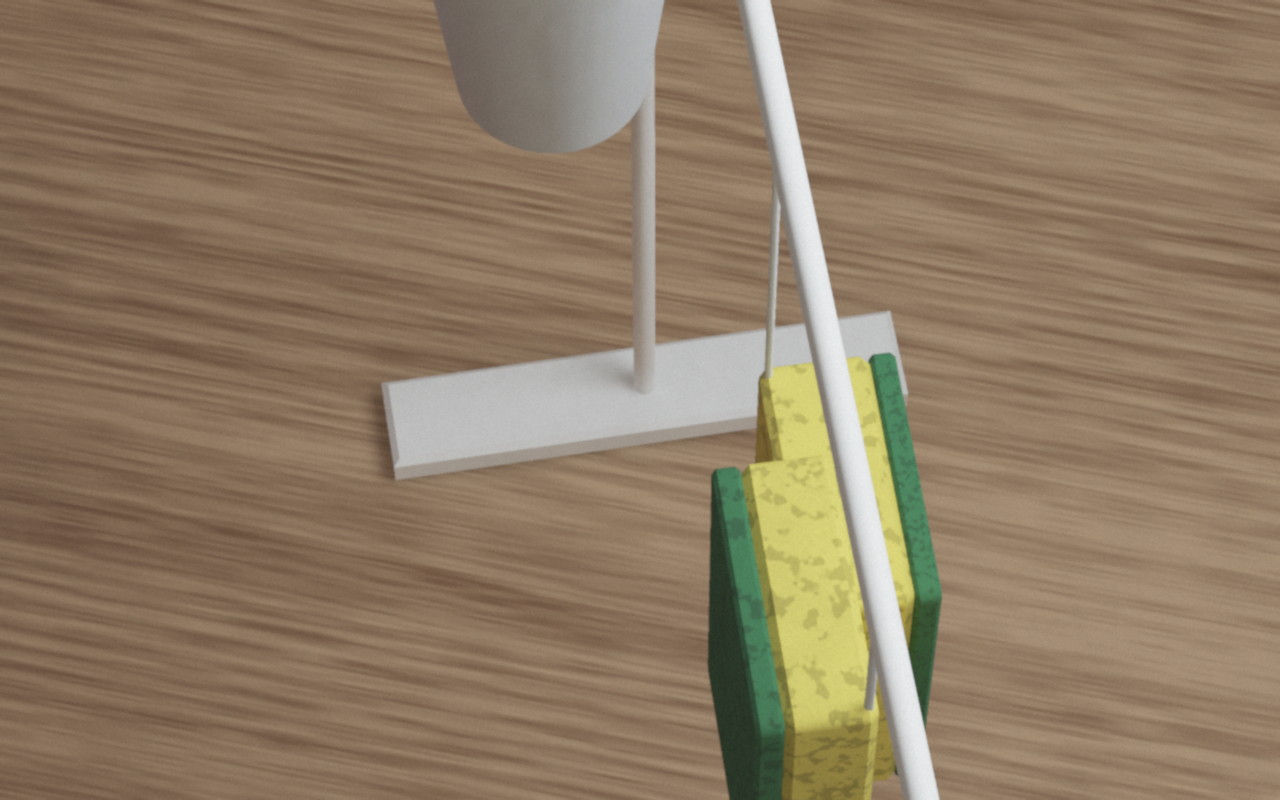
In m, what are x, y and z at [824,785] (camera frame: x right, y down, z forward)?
(0.038, 0.080, 0.918)

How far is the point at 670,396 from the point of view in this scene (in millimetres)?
1364

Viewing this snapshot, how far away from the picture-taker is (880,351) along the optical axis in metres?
1.37

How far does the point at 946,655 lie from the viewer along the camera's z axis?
52.53 inches

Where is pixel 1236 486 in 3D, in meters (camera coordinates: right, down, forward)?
(0.183, 0.027, 1.362)

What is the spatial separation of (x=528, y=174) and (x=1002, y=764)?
0.25m

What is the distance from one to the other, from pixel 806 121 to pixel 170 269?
21.0cm

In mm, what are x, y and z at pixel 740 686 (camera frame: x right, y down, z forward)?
(21, 59, 917)

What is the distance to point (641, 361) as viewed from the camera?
1.35 metres

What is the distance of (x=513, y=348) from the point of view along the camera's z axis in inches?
54.58

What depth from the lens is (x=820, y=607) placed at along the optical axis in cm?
90.5

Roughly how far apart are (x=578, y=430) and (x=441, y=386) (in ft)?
0.15

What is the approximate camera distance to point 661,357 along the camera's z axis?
137.1cm

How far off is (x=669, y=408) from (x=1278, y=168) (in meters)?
0.22

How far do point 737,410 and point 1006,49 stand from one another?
0.547 feet

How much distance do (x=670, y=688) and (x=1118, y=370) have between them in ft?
0.58

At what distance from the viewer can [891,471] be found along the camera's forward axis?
986mm

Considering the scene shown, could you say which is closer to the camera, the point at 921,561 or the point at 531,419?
the point at 921,561

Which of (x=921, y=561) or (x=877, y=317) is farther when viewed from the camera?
(x=877, y=317)

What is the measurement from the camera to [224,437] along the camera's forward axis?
137.1 centimetres

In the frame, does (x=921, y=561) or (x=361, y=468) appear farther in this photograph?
(x=361, y=468)
